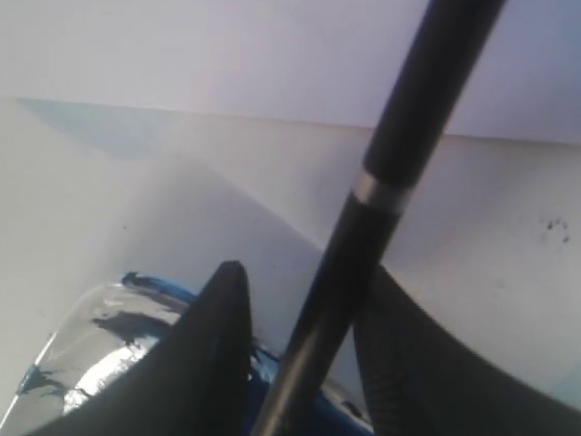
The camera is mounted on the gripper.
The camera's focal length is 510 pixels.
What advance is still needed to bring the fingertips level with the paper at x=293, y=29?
Around 2.7 cm to go.
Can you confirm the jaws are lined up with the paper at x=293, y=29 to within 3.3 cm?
No
